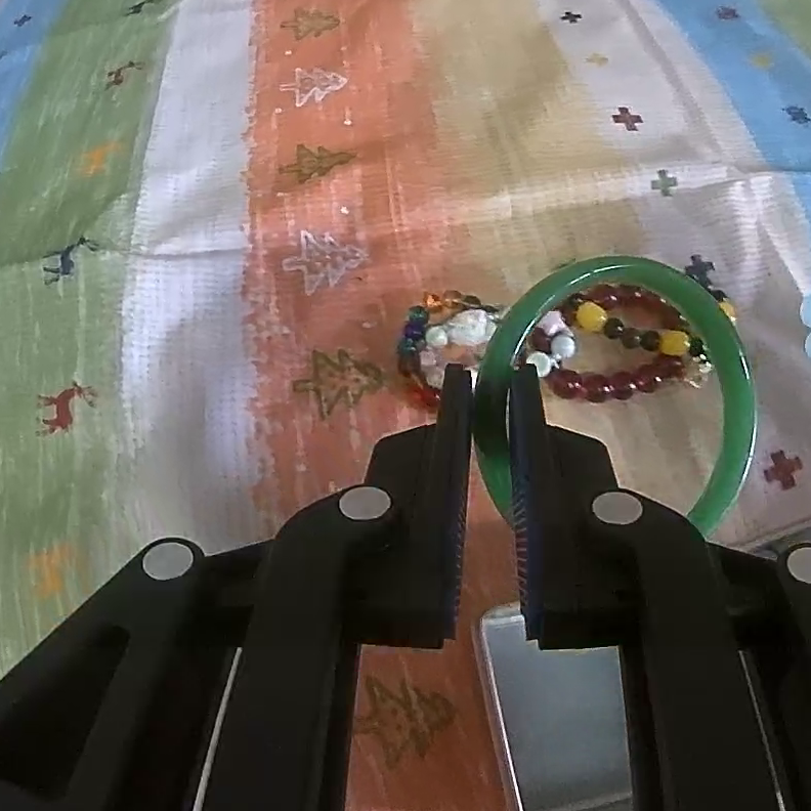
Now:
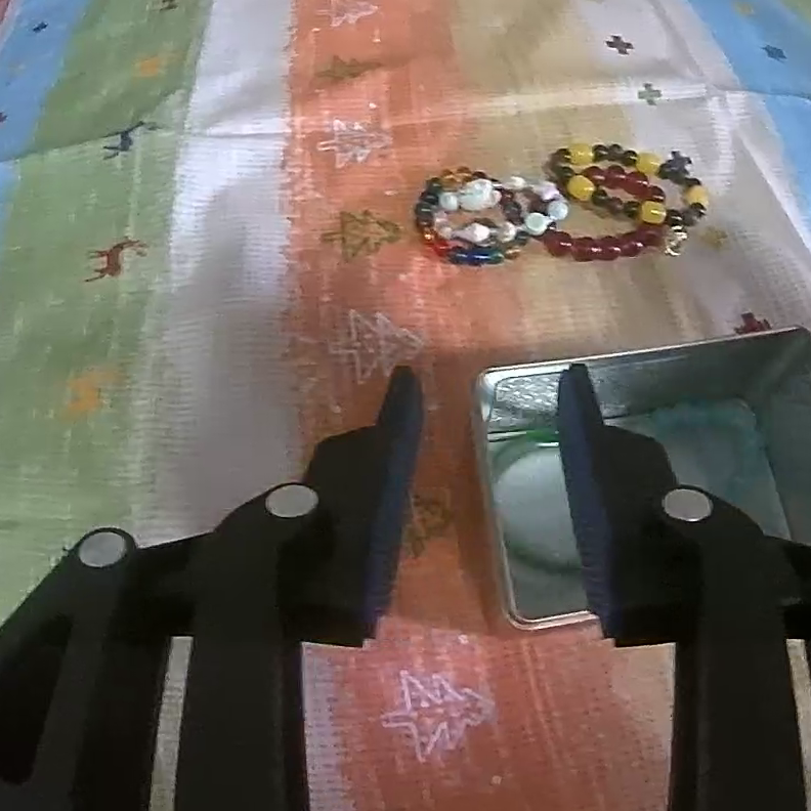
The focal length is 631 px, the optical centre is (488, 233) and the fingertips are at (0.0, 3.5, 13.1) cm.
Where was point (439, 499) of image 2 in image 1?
[442, 692]
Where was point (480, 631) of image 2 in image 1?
out of view
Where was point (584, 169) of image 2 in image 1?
[593, 290]
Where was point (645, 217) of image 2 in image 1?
[665, 349]
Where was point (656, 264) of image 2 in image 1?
[677, 401]
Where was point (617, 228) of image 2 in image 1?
[633, 362]
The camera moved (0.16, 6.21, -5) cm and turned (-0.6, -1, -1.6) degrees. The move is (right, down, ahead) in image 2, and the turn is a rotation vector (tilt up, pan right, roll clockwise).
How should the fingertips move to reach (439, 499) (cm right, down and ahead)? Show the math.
In image 1: (442, 692)
Lens distortion: too large to triangulate
Estimated depth ≈ 24.3 cm
Right of the camera ≈ -2.0 cm
Down from the camera ≈ 10.9 cm
From the fingertips = (right, down, depth) - fingertips = (-2.0, 10.9, 24.3) - (0.0, 3.5, 13.1) = (-2.0, 7.4, 11.2) cm
Would closing now pinch that exact spot? no
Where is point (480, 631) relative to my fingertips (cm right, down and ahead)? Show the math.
In image 1: out of view, so can't triangulate
Estimated depth ≈ 21.1 cm
Right of the camera ≈ -0.3 cm
Down from the camera ≈ 15.5 cm
From the fingertips = (right, down, depth) - fingertips = (-0.3, 15.5, 21.1) - (0.0, 3.5, 13.1) = (-0.3, 12.0, 8.0) cm
Would closing now pinch that exact spot? no
